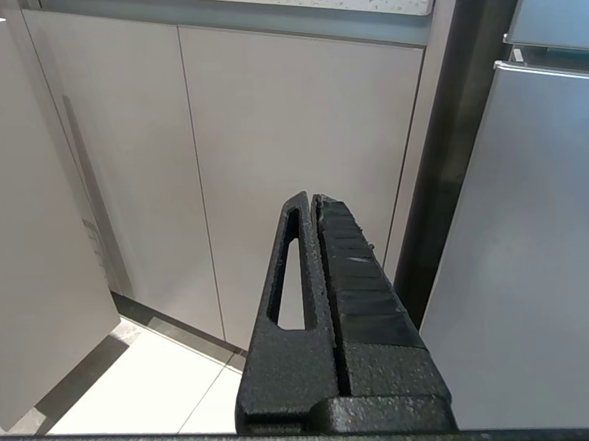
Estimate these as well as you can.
**Distance of the spot at pixel (307,163) from the lens? Roughly is fine. Use a full sentence.**
From the lens, the spot at pixel (307,163) is about 539 mm away.

**The spot at pixel (323,80) and the cabinet doors at (294,158): which one is nearer to the camera? Use a full sentence.**
In the depth comparison of the spot at pixel (323,80) and the cabinet doors at (294,158), the closer one is the spot at pixel (323,80).

**What's the depth of the spot at pixel (73,336) in this frame? Roughly is fine. Use a full sentence.**
The distance between the lens and the spot at pixel (73,336) is 814 mm.

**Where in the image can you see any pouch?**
I can't tell, because I don't see any pouch.

